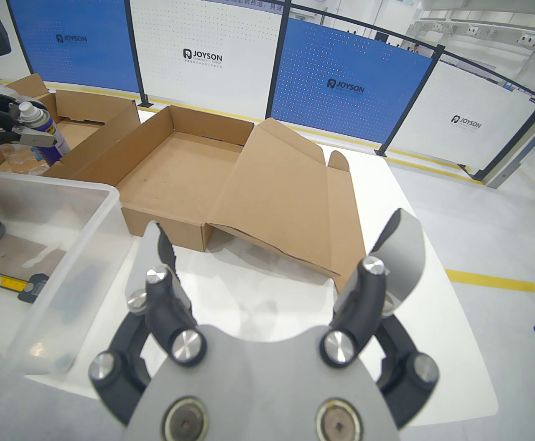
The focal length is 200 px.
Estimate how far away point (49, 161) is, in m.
0.303
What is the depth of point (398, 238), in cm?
9.0
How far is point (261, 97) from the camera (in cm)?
222.8
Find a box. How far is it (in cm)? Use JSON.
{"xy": [182, 172], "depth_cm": 41.2}
